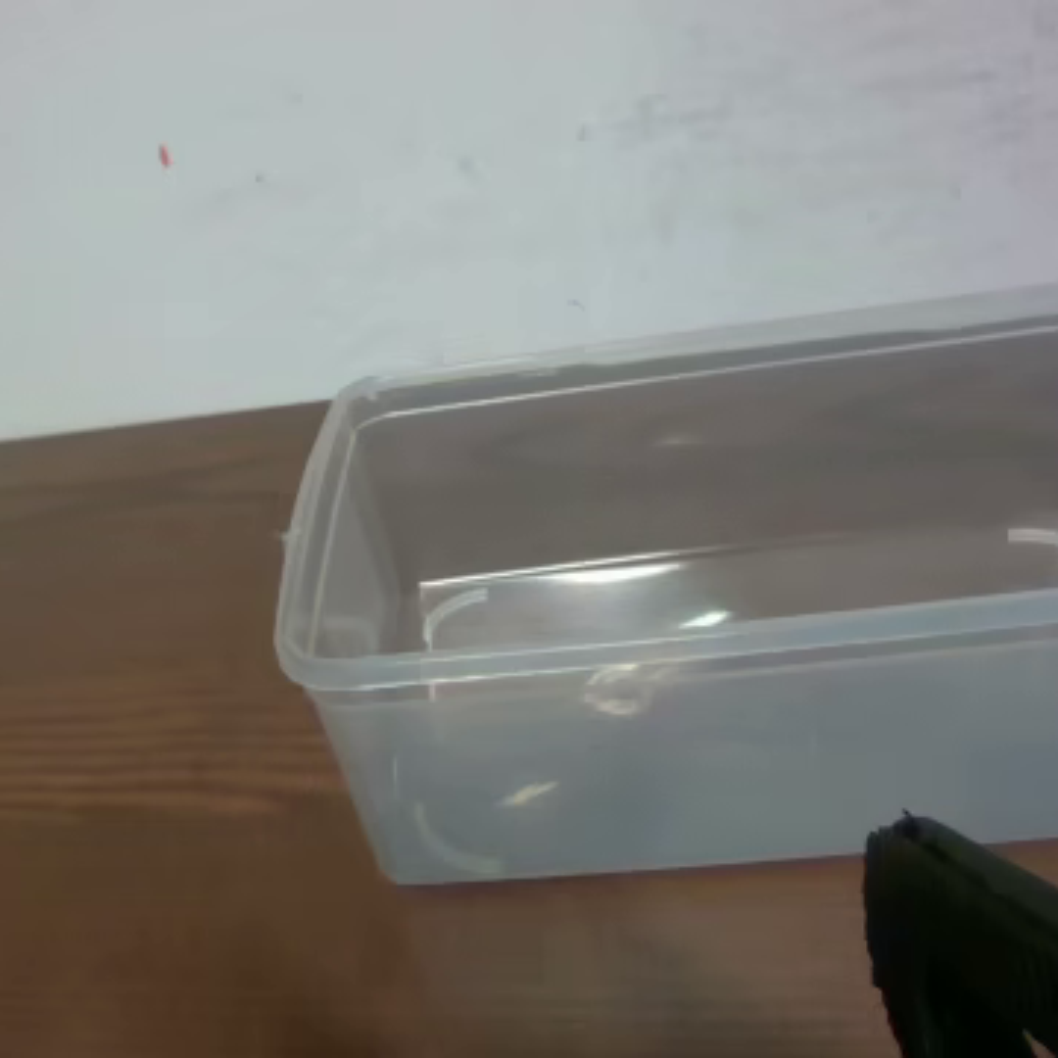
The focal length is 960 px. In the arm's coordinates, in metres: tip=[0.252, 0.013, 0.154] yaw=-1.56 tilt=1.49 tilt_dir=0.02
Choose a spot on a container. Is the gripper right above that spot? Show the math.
Container: pixel (745, 589)
Spot straight below the gripper: below the image
Error right in the image ≈ 0.118 m
Error up in the image ≈ 0.257 m
Image right, in the arm's axes = (cos(yaw), sin(yaw)) = (cos(-1.56), sin(-1.56)) = (0.011, -1.000)
Image up, in the arm's axes = (-sin(yaw), cos(yaw)) = (1.000, 0.011)
Move = error right × image right + error up × image up = 0.118 × (0.011, -1.000) + 0.257 × (1.000, 0.011) = (0.258, -0.115) m
New position = tip + move = (0.252, 0.013) + (0.258, -0.115) = (0.510, -0.102) m
Distance to move = √(0.258² + (-0.115)²) = 0.282 m
Lined up (within 0.02 m)? 0.282 ≥ 0.02, so no
